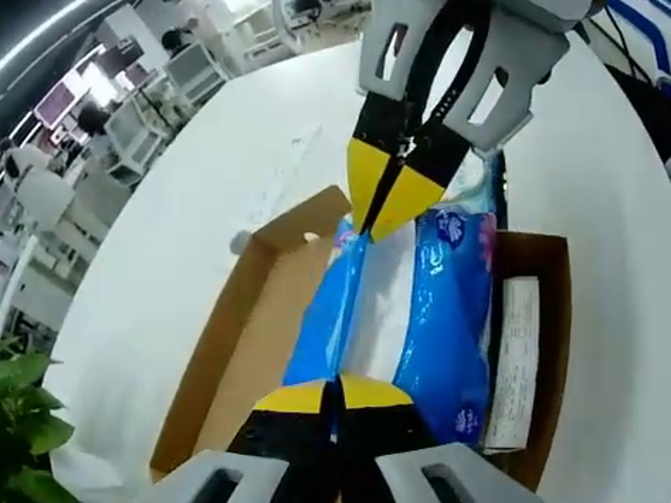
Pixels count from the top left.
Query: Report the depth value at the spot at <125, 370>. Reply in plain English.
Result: The depth is 0.368 meters.
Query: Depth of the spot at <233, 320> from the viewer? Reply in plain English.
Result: About 0.302 meters.
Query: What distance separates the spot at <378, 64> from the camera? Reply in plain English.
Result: 0.105 meters, roughly.
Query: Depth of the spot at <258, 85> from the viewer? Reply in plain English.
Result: 0.774 meters or so.
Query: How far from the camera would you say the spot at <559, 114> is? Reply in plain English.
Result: It's 0.315 meters away.
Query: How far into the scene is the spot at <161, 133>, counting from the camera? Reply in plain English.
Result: About 2.142 meters from the camera.
